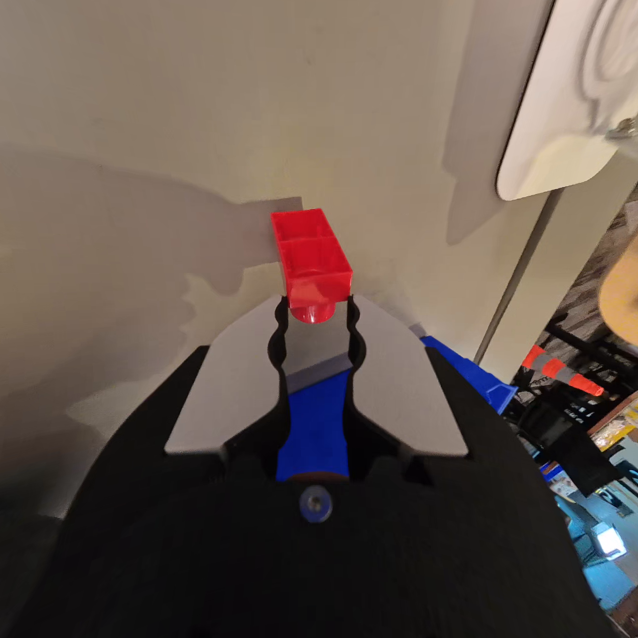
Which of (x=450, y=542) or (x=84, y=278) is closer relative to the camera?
(x=450, y=542)

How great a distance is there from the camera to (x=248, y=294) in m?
0.20

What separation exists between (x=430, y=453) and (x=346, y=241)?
17.0cm

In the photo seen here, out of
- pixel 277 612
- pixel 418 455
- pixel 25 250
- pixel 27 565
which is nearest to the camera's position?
pixel 277 612

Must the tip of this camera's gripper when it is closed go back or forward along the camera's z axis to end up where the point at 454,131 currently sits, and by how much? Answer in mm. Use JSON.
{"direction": "forward", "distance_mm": 48}

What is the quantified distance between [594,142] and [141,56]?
37.0cm

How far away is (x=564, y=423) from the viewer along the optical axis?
217.1 centimetres

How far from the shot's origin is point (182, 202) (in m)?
0.15

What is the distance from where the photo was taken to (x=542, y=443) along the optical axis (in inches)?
94.79

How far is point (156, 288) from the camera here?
166mm

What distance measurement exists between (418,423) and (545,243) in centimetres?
38.1

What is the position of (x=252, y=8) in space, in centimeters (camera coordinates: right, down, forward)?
(-2.9, -13.5, 11.7)

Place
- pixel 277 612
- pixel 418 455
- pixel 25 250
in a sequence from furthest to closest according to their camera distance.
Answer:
pixel 25 250 → pixel 418 455 → pixel 277 612

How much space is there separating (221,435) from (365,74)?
191 mm

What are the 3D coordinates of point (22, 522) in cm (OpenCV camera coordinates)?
(-20.6, 14.2, 18.6)

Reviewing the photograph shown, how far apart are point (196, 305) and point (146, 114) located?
0.10 m

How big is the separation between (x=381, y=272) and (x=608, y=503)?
4.42m

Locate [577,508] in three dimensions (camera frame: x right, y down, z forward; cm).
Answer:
(351.3, 257.9, 363.5)

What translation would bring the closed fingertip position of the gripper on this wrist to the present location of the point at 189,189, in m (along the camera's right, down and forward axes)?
(-0.069, -0.060, 0.001)

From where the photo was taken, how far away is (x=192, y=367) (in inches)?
3.30

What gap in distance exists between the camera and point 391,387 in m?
0.08

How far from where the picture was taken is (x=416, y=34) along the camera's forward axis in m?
0.15

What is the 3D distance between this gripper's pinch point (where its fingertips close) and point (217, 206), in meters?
0.08

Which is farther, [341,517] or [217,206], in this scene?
[217,206]

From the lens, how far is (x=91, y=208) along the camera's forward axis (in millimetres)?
132

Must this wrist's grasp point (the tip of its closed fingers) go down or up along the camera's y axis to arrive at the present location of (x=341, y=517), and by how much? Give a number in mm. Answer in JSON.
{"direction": "down", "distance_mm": 45}
